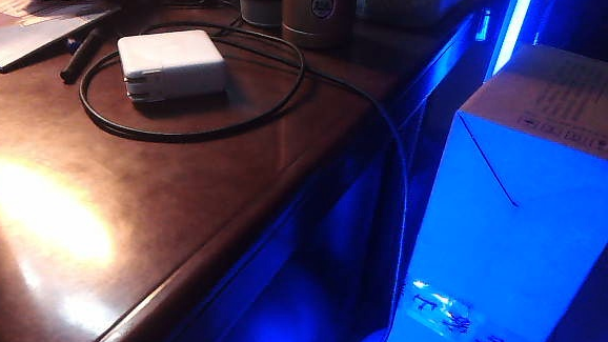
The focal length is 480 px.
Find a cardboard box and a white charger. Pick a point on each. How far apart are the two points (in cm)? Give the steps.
Cardboard box: pixel (513, 235), depth ≈ 33.7 cm
White charger: pixel (174, 63), depth ≈ 37.8 cm
Offset across the image ≈ 28.0 cm
Depth offset = 37.8 - 33.7 = 4.1 cm
Straight-line distance = √(offset across the image² + depth offset²) = √(28.0² + 4.1²) = 28.3 cm
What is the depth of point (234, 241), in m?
0.27
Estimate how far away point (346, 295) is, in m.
0.90
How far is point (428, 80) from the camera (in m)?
0.49
